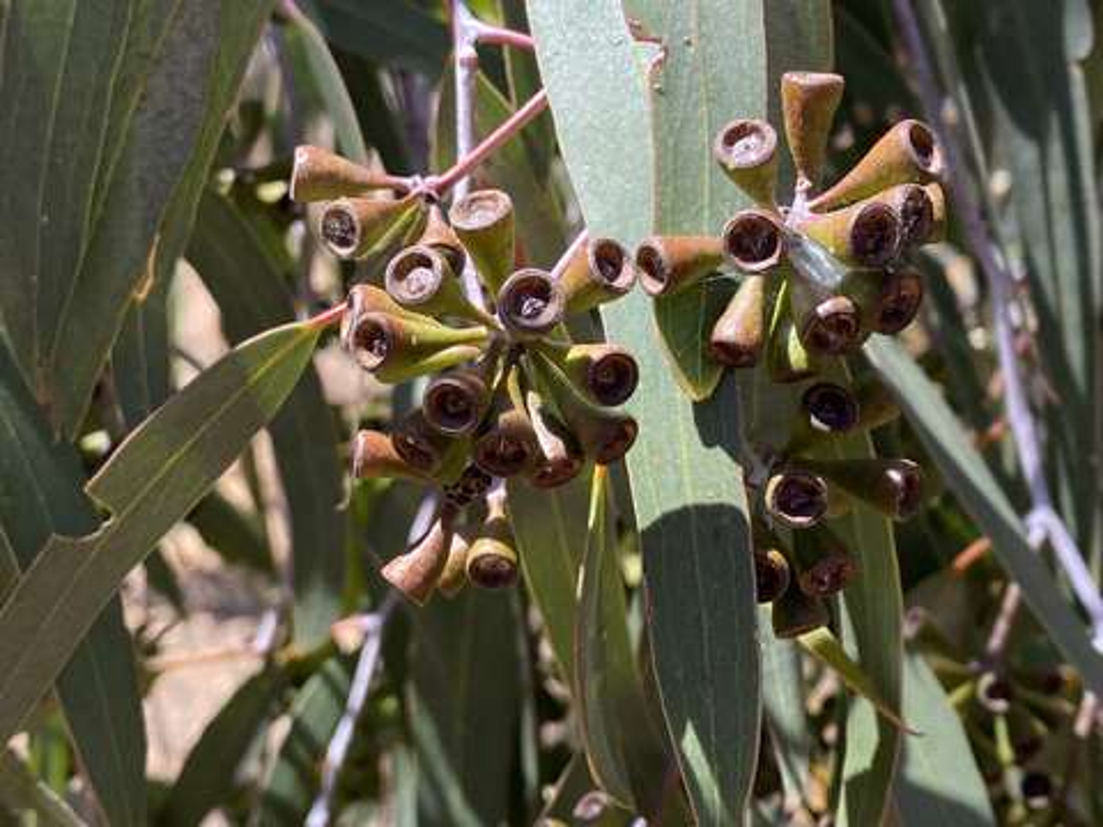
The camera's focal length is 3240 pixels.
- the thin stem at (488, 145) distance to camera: 0.342 m.
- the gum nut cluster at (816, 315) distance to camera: 0.303 m.
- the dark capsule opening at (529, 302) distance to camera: 0.303 m.
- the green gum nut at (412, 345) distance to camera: 0.308 m.
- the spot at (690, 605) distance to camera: 0.325 m.
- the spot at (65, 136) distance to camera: 0.375 m.
